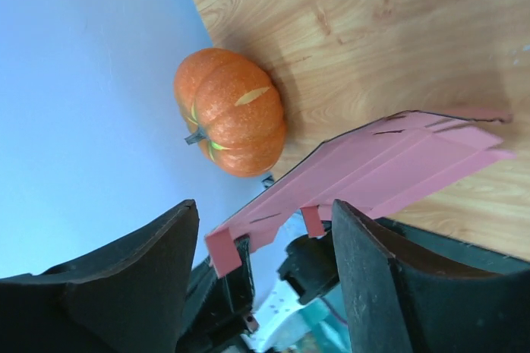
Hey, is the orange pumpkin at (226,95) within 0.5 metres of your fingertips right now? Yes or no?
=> yes
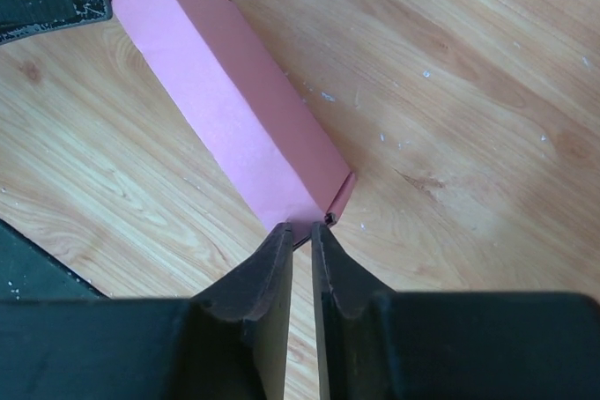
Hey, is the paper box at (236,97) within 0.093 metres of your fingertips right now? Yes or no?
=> yes
